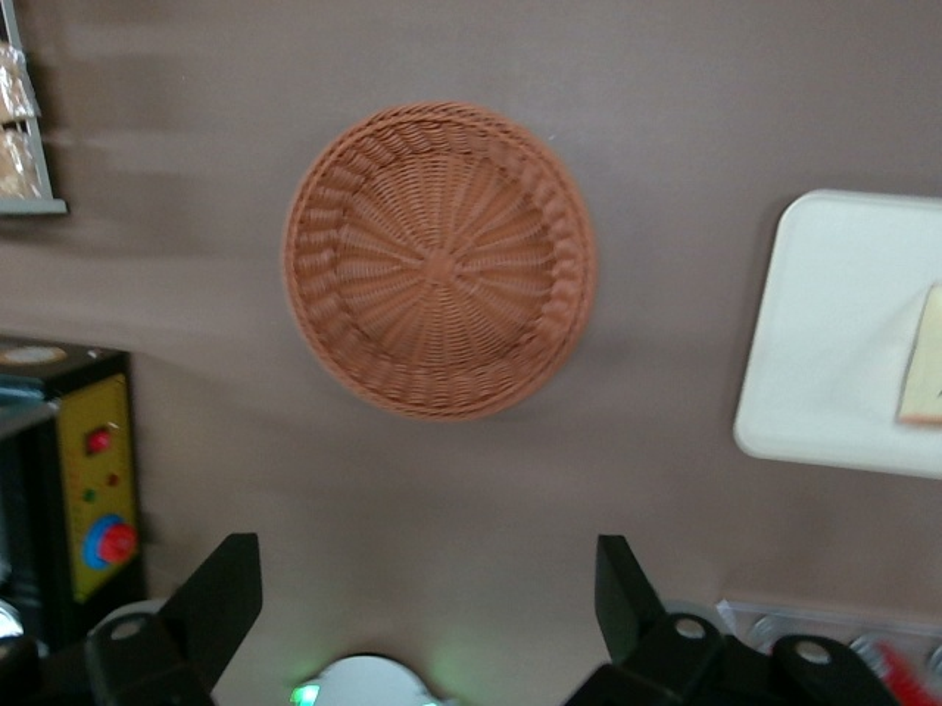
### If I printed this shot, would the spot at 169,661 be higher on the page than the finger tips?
No.

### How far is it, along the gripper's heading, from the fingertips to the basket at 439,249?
Approximately 42.4 centimeters.

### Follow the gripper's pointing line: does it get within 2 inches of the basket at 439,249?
No.

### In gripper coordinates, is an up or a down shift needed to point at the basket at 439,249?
Up.

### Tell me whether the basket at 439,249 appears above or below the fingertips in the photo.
Above.

